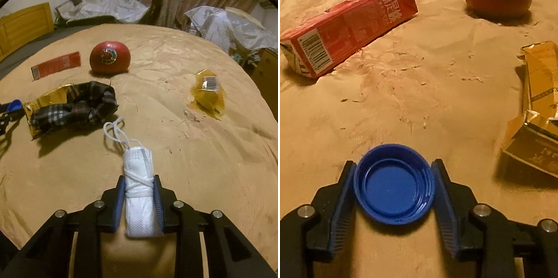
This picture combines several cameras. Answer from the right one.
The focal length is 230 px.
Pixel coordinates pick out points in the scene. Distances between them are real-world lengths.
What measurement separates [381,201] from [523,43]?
17.5 centimetres

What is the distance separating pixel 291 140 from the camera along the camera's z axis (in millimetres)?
132

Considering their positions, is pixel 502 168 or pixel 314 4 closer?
pixel 502 168

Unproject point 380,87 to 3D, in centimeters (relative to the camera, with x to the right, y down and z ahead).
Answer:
(-2.6, -3.5, 15.3)

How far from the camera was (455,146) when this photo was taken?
0.422 feet

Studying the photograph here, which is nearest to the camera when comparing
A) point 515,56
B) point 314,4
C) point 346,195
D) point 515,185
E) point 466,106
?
point 346,195

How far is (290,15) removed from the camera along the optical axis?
251 millimetres

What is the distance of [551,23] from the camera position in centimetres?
20.4

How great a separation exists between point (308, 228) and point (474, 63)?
0.498 ft

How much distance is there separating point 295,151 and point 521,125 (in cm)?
12.8

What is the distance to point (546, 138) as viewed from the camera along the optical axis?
3.91 inches

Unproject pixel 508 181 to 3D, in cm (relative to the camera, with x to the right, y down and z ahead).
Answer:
(4.9, 2.4, 11.9)

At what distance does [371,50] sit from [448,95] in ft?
0.26

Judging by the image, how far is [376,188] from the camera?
4.34 inches

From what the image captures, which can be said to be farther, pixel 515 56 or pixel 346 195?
pixel 515 56

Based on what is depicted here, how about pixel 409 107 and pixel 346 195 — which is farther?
pixel 409 107

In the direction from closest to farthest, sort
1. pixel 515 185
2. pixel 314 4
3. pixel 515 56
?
pixel 515 185 < pixel 515 56 < pixel 314 4

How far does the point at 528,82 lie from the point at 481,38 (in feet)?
0.26

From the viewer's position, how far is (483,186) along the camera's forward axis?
0.12m

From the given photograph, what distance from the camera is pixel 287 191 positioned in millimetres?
113

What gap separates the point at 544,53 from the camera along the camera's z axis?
13.0 centimetres

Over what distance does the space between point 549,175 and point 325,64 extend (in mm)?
174

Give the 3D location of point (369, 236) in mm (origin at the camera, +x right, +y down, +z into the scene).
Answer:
(-23, 48, 102)
